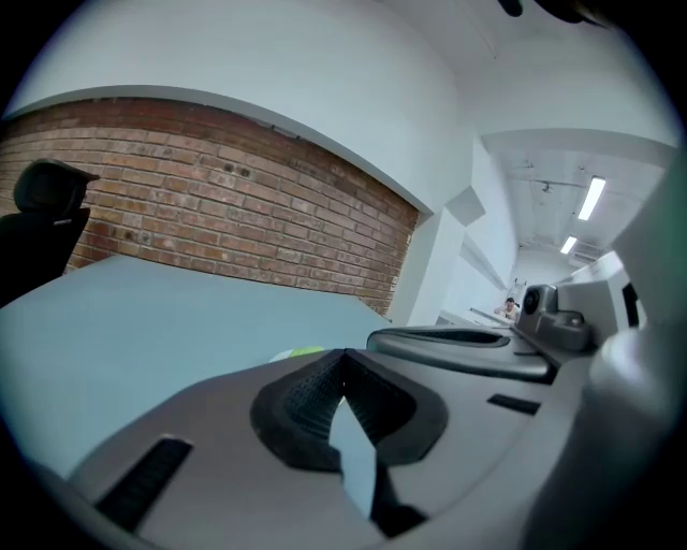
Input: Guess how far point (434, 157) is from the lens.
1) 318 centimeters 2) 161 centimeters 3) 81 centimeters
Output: 3
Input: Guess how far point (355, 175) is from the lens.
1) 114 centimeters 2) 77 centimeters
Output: 2
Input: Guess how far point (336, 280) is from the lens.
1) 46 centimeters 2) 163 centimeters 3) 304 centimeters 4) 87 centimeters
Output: 4
